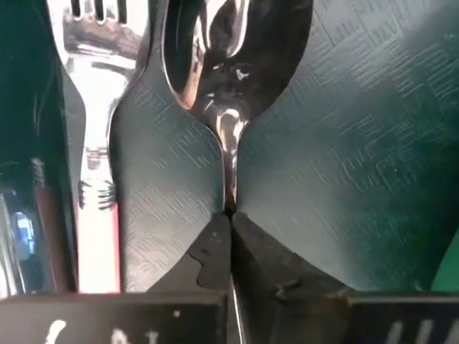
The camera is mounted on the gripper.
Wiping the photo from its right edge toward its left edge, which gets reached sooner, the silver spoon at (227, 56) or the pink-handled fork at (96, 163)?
The silver spoon.

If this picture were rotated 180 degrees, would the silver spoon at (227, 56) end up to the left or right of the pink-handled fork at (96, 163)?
Left.

